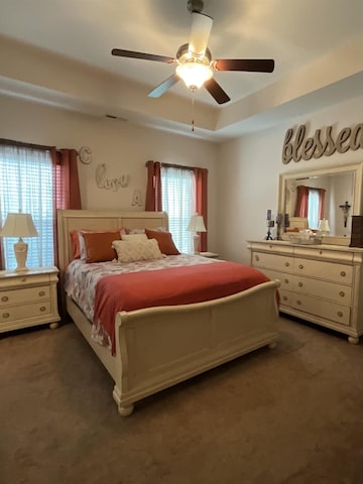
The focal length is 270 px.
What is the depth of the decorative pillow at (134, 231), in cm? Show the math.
Edge pixels: (120, 231), (144, 230)
Real span ≈ 31.3 cm
Apparent span = √((144 - 120)² + (231 - 230)²) = 24 px
Distance from the camera = focal length × real span / apparent span = 270 × 31.3 / 24 = 352.1 cm
